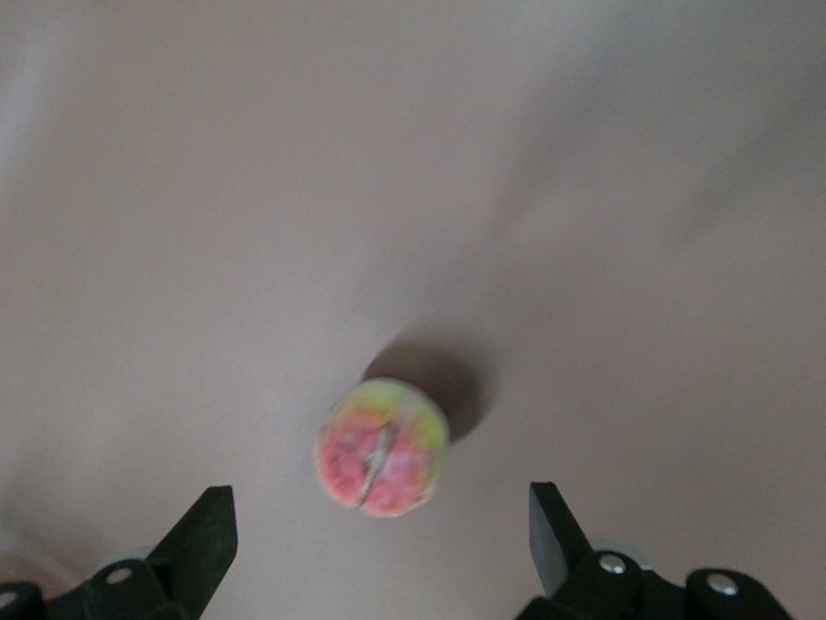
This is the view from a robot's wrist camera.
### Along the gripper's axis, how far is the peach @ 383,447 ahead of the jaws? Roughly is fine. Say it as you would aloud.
ten centimetres

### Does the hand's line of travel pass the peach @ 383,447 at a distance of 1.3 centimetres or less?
no

